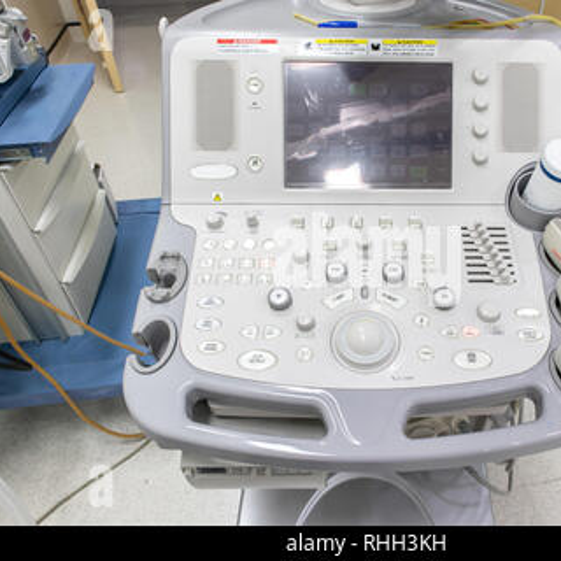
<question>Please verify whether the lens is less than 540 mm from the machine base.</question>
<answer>No</answer>
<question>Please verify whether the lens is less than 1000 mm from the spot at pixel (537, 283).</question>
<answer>Yes</answer>
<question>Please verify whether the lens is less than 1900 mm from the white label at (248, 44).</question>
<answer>Yes</answer>
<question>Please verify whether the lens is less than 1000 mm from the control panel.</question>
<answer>Yes</answer>
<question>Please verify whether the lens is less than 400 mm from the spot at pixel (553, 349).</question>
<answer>No</answer>
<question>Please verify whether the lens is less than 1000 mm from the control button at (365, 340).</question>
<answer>Yes</answer>
